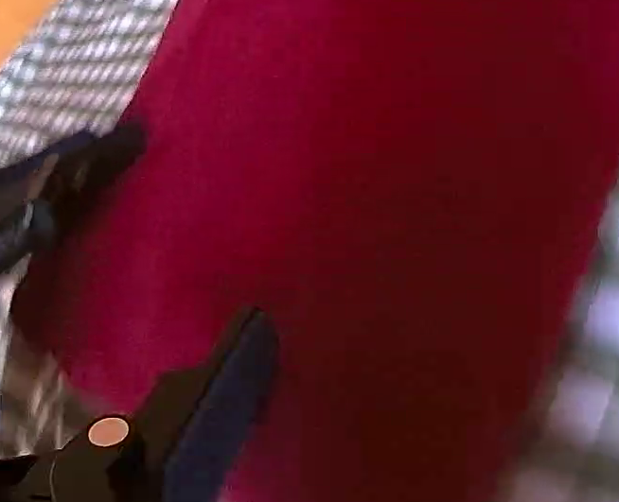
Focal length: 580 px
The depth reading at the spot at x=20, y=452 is 28.6 cm.
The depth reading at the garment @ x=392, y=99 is 19.1 cm.
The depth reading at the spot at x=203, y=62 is 24.4 cm.
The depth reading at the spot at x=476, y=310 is 15.8 cm.
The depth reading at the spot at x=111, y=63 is 50.4 cm.
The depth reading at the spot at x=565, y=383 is 14.8 cm.
